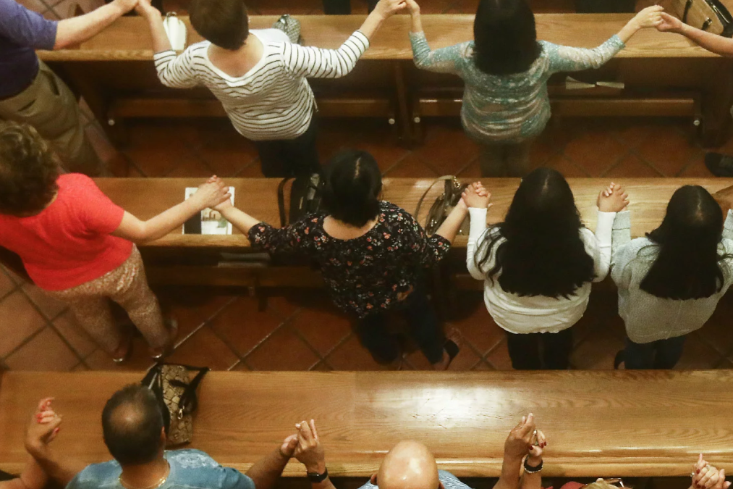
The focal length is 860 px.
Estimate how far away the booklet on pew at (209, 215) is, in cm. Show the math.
Edges: (182, 226), (232, 226)
Physical size ~ 21.1 cm
Size in the image = 232 - 182 = 50 px
Depth = focal length * physical size / size in the image = 860 * 21.1 / 50 = 362.9 cm
